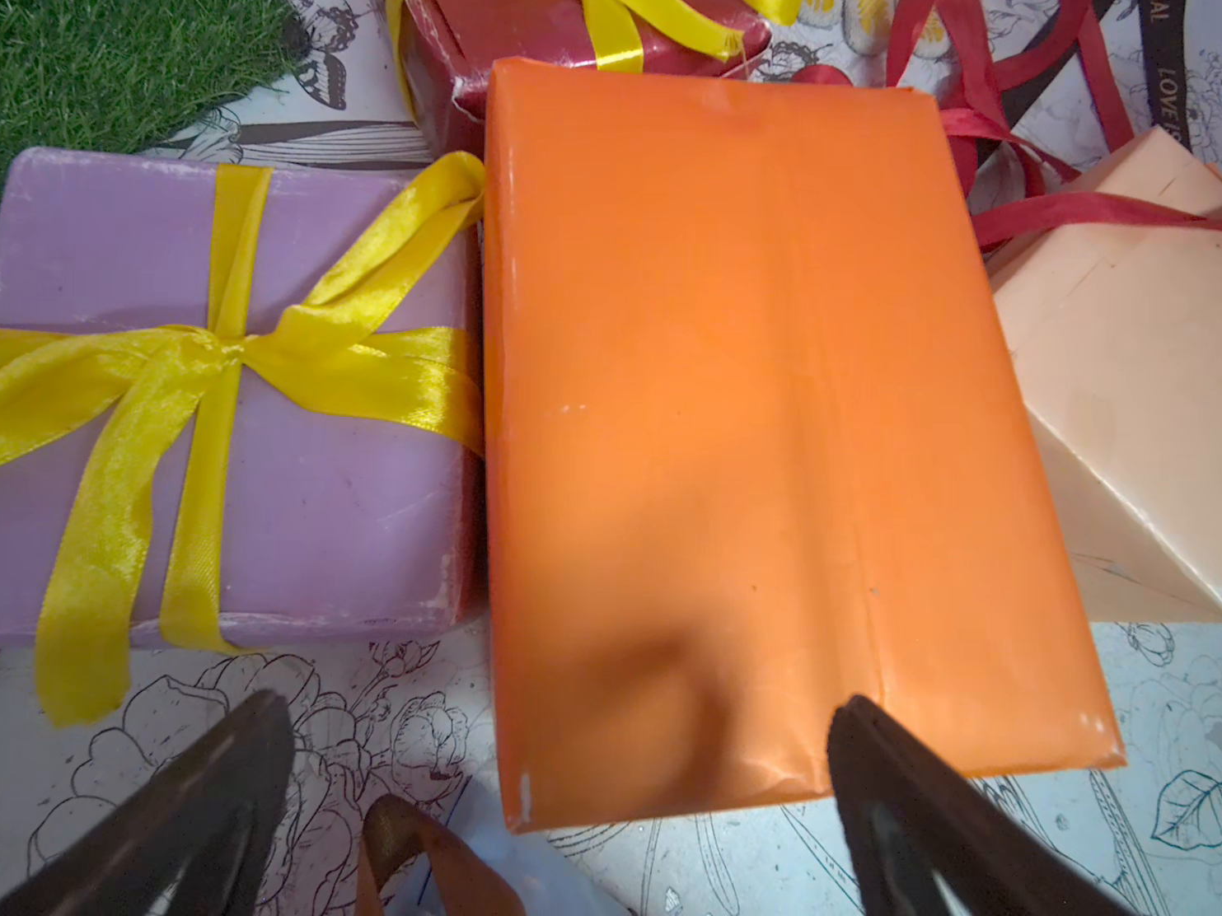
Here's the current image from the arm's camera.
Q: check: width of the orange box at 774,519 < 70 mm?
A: No.
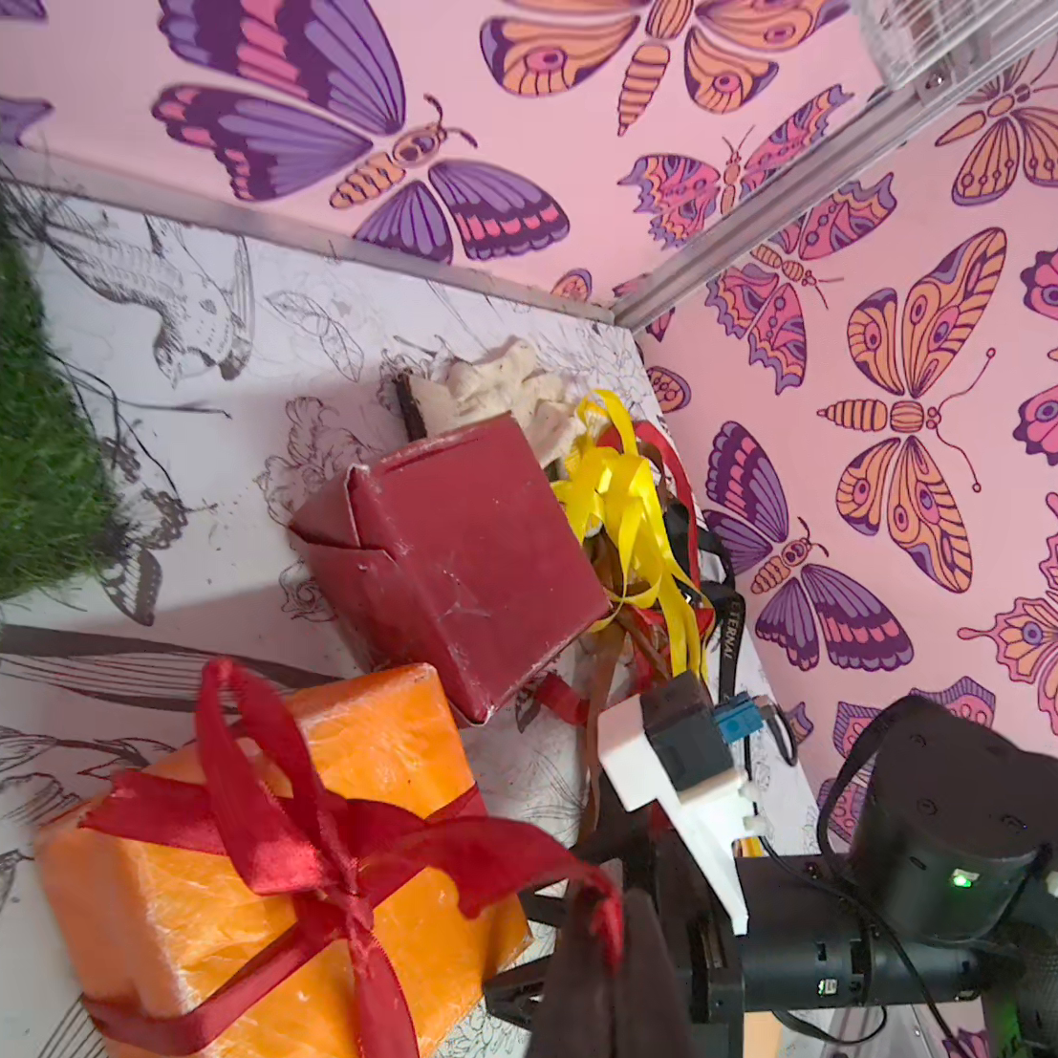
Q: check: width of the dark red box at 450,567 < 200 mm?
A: Yes.
